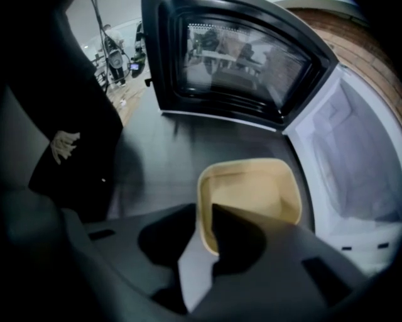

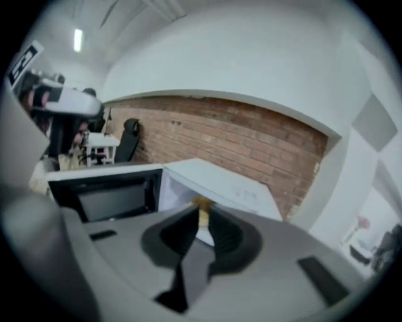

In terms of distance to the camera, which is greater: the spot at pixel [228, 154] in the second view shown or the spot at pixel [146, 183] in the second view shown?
The spot at pixel [228, 154] in the second view shown
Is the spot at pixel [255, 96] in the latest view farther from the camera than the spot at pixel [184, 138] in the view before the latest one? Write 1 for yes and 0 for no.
1
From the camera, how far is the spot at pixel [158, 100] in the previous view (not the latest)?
7.6 inches
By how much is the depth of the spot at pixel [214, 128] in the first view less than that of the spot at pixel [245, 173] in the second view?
13.7 inches
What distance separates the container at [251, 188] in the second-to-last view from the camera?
6.5 inches
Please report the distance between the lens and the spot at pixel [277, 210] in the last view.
8.9 inches
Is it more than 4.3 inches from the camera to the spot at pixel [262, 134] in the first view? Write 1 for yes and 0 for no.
1
